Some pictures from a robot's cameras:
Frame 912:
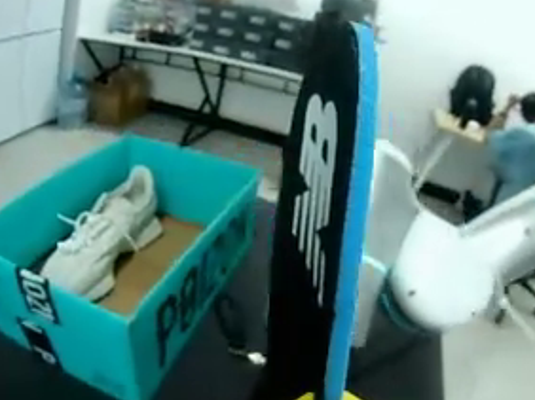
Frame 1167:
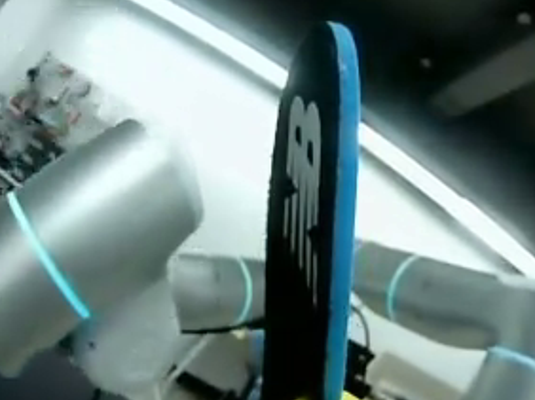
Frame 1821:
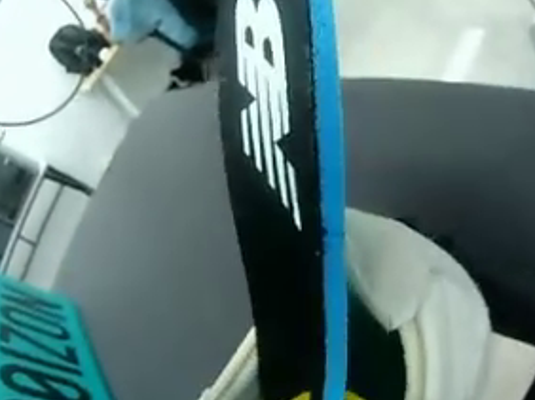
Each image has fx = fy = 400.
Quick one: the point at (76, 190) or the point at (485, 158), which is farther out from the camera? point at (76, 190)
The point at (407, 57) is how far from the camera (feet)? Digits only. 4.9
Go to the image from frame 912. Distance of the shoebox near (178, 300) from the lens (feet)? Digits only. 1.5
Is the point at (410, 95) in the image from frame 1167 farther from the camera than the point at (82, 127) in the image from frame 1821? Yes.
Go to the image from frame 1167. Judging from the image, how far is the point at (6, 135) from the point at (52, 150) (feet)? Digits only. 2.1
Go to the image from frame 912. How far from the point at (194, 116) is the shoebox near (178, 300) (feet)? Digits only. 10.3
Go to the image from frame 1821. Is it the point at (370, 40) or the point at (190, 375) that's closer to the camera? point at (190, 375)
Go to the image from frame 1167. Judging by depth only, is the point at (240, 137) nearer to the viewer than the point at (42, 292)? No.
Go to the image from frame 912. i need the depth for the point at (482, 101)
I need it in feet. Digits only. 8.1
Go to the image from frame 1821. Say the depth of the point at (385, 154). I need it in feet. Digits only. 0.8
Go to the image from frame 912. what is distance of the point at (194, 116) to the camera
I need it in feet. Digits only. 11.3
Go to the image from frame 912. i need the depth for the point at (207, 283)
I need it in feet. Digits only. 1.8
